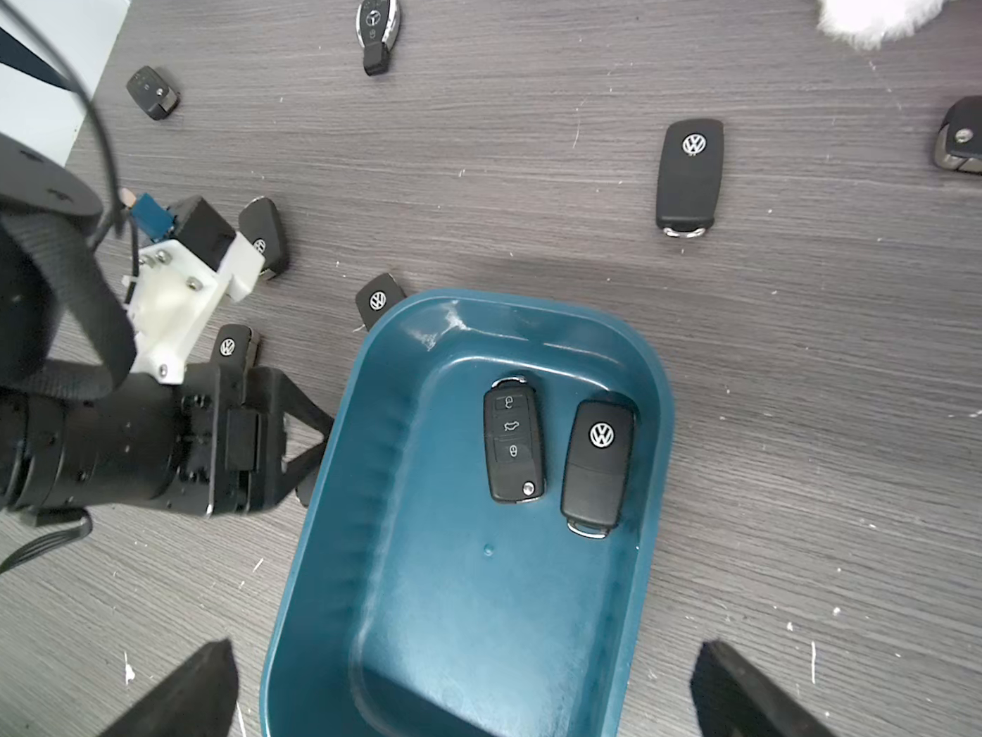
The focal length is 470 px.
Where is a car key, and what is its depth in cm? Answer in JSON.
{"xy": [515, 465], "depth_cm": 26.7}
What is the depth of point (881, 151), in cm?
26.3
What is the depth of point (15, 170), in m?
0.142
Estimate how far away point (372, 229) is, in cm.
37.1
